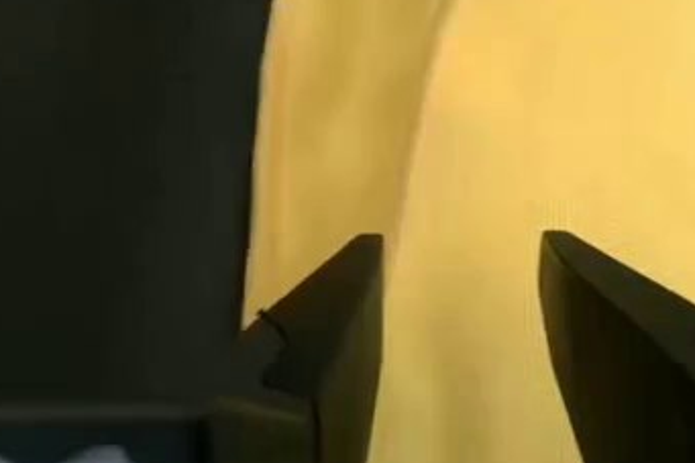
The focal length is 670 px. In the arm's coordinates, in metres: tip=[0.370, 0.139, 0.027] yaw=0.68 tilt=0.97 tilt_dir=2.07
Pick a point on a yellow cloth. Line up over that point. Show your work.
Yellow cloth: pixel (571, 58)
Going straight down, the gripper lands at: (405, 327)
Gap right in the picture ≈ 0.049 m
Gap up in the picture ≈ 0.081 m
Picture right, in the arm's axes = (cos(yaw), sin(yaw)) = (cos(0.68), sin(0.68)) = (0.778, 0.629)
Picture up, in the arm's axes = (-sin(yaw), cos(yaw)) = (-0.629, 0.778)
Move = gap right × picture right + gap up × picture up = 0.049 × (0.778, 0.629) + 0.081 × (-0.629, 0.778) = (-0.013, 0.094) m
Goal = tip + move = (0.370, 0.139) + (-0.013, 0.094) = (0.357, 0.233) m
Distance to move = √((-0.013)² + 0.094²) = 0.095 m
Lined up before the move (within 0.02 m)? 0.095 ≥ 0.02, so no
